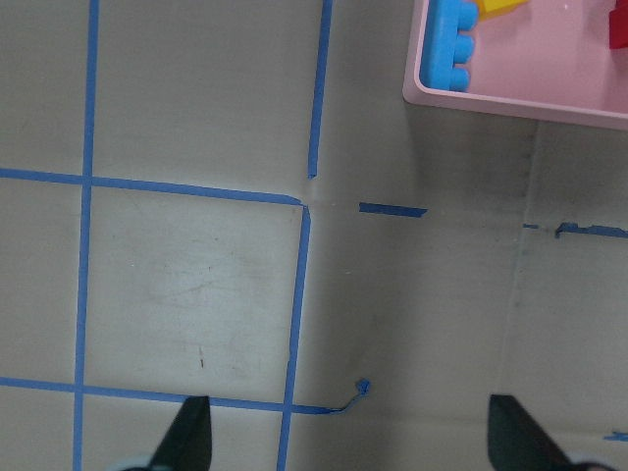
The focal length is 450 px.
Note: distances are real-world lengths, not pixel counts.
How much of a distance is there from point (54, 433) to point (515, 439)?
569 mm

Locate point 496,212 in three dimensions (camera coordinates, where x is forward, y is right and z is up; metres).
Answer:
(0.495, 0.195, 0.027)

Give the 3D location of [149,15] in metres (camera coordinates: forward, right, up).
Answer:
(0.467, -0.172, 0.229)

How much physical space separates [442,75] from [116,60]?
33.3 cm

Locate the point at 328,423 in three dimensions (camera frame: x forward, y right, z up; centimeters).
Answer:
(52.8, 1.3, -21.6)

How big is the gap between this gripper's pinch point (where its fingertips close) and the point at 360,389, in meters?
0.382

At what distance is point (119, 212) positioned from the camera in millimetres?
495

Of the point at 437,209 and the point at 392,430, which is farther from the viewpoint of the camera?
the point at 392,430

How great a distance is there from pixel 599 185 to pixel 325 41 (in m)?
0.332

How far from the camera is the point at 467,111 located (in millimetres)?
480

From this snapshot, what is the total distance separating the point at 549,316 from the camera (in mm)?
511

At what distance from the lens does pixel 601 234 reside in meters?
0.499

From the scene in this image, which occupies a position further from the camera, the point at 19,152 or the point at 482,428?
the point at 482,428

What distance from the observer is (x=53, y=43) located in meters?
0.471

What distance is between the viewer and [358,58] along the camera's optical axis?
473 mm

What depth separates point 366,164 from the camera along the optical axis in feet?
1.602

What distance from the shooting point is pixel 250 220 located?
496 mm

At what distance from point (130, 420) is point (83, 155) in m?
0.304

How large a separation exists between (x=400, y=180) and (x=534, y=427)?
0.387 m

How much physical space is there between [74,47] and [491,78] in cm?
43.5

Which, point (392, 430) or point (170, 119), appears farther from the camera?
point (392, 430)

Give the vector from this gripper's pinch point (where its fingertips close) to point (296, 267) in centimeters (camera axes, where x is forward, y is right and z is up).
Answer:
(34.3, -3.4, 2.4)

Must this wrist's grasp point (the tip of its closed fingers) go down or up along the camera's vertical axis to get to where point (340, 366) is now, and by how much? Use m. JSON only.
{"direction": "down", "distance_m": 0.090}

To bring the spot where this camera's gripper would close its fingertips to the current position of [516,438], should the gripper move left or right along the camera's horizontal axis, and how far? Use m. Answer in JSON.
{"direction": "right", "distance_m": 0.042}

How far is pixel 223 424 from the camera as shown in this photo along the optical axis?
0.528m
